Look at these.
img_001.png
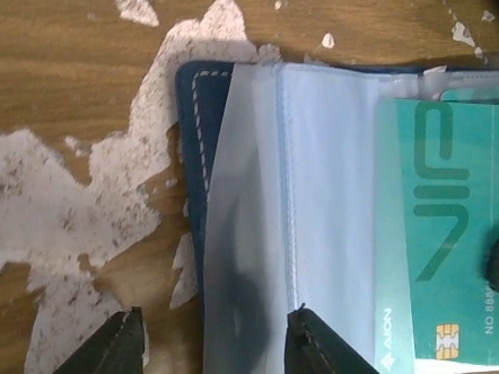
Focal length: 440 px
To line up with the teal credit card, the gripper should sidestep right.
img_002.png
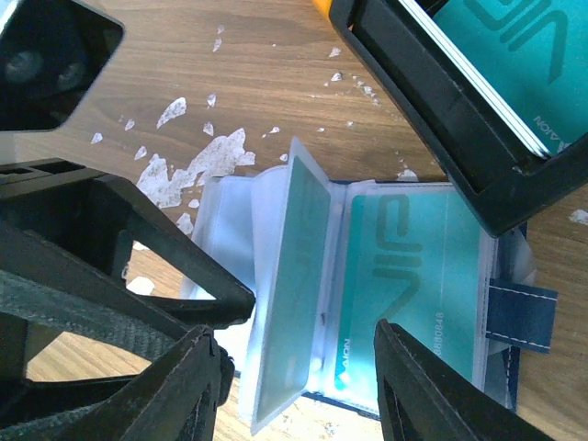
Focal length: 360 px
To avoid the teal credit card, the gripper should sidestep left.
